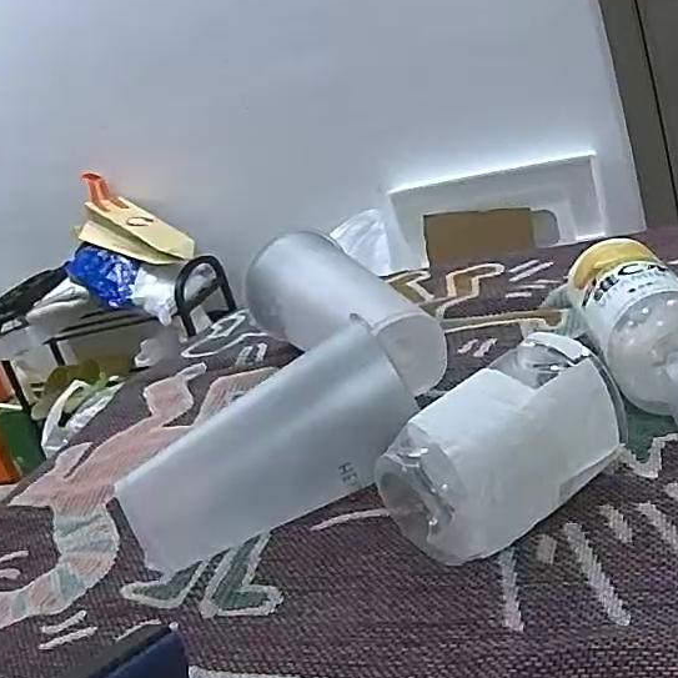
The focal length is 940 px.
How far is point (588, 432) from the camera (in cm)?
41.9
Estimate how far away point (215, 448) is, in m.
0.457
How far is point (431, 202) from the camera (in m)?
2.020
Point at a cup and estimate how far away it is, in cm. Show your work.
Location: (299, 440)
Endpoints: (231, 403), (305, 513)
Size in pixels = sqrt((305 - 231)^2 + (513 - 403)^2) = 133 px
Real size: about 6.7 cm
Distance = focal length * real size / size in pixels = 940 * 6.7 / 133 = 47.4 cm
